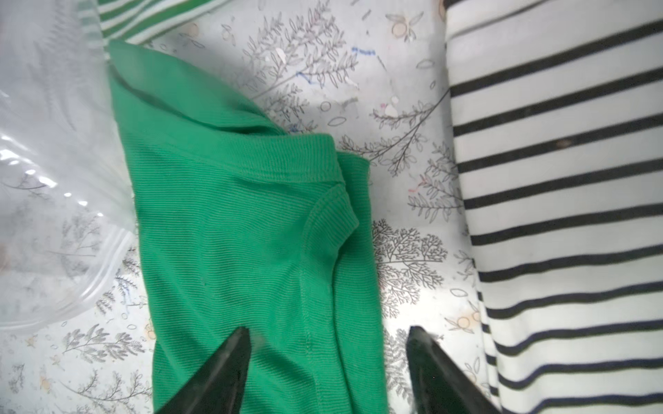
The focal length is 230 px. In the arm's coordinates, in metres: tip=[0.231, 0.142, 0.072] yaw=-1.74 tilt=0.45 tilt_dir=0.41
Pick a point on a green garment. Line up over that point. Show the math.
Green garment: pixel (254, 206)
Where the gripper would land: (350, 289)
Error right in the picture ≈ -0.056 m
Error up in the picture ≈ 0.046 m
Picture right, in the arm's axes = (cos(yaw), sin(yaw)) = (cos(-1.74), sin(-1.74)) = (-0.168, -0.986)
Picture up, in the arm's axes = (-sin(yaw), cos(yaw)) = (0.986, -0.168)
Move = error right × picture right + error up × picture up = -0.056 × (-0.168, -0.986) + 0.046 × (0.986, -0.168) = (0.055, 0.047) m
Target = tip + move = (0.231, 0.142) + (0.055, 0.047) = (0.286, 0.189) m
Length of the move = √(0.055² + 0.047²) = 0.072 m
Lined up before the move (within 0.02 m)? 0.072 ≥ 0.02, so no
